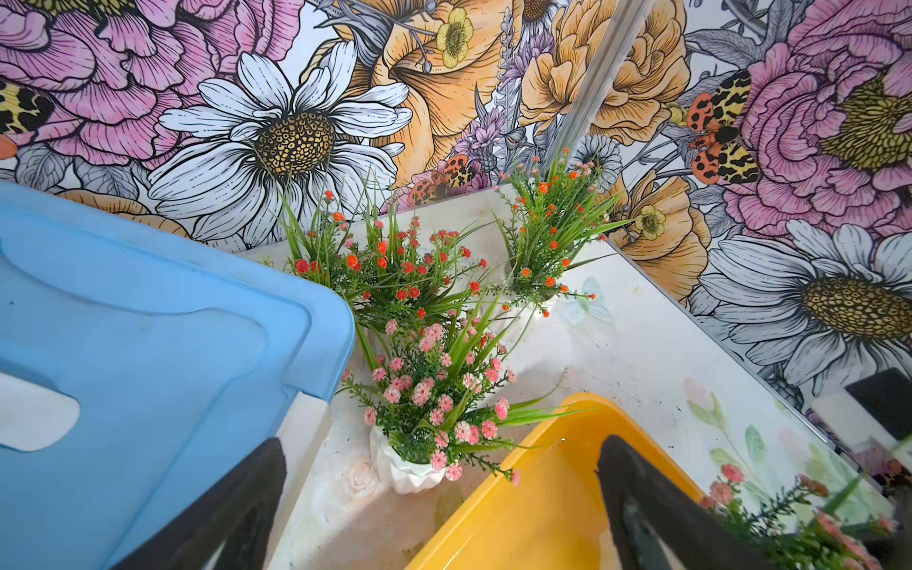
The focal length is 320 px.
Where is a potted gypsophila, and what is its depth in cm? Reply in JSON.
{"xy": [562, 208], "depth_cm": 44.6}
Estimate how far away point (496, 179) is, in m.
0.708
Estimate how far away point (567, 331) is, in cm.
49.3
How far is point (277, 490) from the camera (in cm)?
9.0
